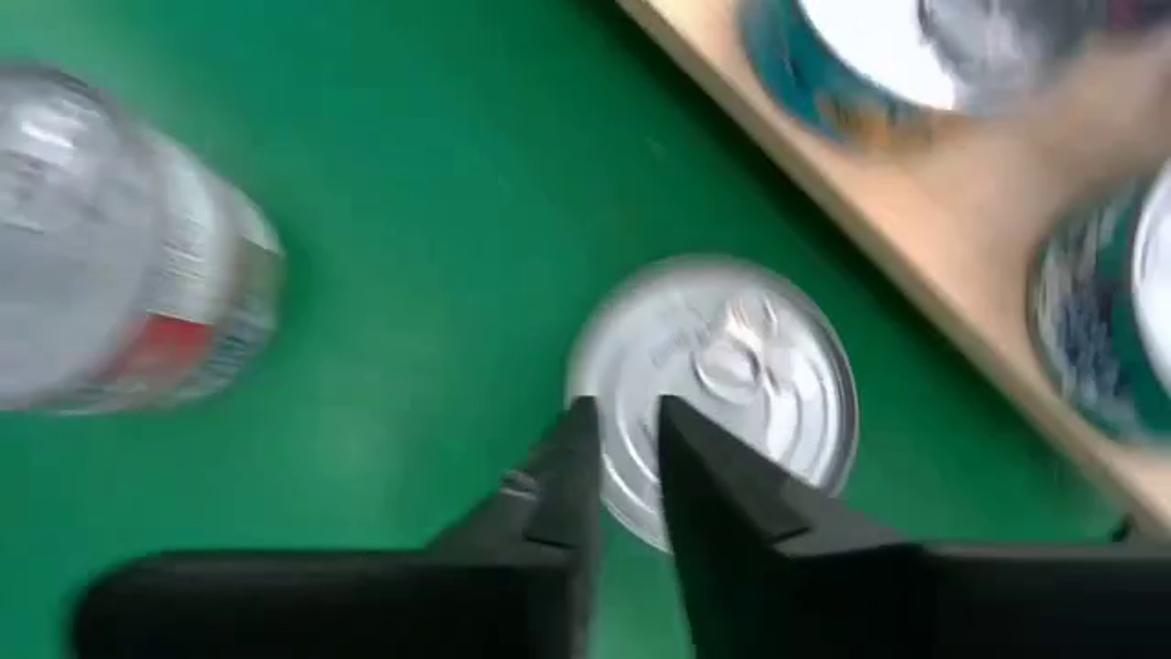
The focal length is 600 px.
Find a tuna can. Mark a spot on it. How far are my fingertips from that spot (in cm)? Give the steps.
Where the fingertips would meet: at (641, 429), depth ≈ 10.9 cm
Tuna can: at (139, 249), depth ≈ 14.1 cm
Ahead = object depth - fingertip depth = 14.1 - 10.9 = 3.2 cm
Right of the fingertips ≈ -11.7 cm
Down from the fingertips ≈ -3.7 cm
Distance = sqrt(ahead^2 + right^2 + down^2) = sqrt(3.2^2 + (-11.7)^2 + (-3.7)^2) = 12.7 cm
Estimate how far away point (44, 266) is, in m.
0.141
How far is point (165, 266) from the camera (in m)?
0.141
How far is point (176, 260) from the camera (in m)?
0.143
